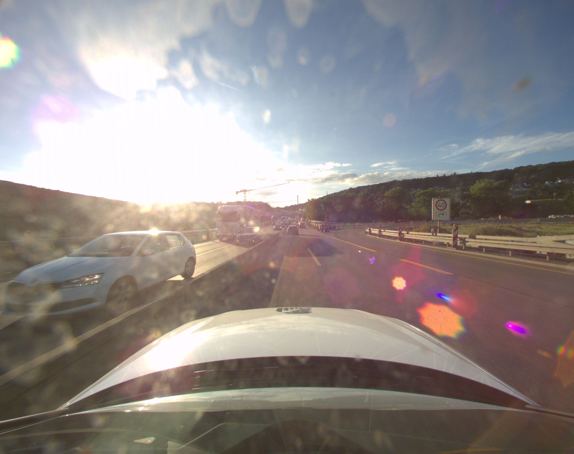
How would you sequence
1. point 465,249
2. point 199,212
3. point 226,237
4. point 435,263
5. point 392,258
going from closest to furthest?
1. point 435,263
2. point 392,258
3. point 465,249
4. point 226,237
5. point 199,212

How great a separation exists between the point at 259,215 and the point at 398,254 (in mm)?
29041

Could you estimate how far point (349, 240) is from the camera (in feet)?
70.3

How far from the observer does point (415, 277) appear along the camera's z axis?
6278 mm

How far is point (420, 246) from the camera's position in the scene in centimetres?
1480

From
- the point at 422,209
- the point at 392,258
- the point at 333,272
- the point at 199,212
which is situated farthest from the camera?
the point at 199,212

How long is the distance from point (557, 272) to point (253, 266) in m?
9.86

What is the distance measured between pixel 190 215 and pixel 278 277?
41.7 m

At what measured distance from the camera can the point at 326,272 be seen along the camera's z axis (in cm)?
710

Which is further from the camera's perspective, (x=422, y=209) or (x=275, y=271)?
(x=422, y=209)

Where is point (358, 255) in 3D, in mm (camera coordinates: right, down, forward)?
(3464, 1494, 11021)

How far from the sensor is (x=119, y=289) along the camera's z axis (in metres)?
4.29

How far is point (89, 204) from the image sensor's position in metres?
21.5

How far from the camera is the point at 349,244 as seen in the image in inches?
662

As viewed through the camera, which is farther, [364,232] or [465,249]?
[364,232]

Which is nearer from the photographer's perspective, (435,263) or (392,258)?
(435,263)

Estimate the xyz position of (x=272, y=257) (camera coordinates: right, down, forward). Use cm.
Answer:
(-93, 154, 1068)

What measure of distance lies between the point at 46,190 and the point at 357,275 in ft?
90.1

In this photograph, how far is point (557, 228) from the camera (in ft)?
157

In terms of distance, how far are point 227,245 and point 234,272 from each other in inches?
448

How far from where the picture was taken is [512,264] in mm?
8137

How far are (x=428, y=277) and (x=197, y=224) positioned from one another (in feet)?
132

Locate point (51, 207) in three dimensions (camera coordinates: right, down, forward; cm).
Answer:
(-1910, -147, 1713)
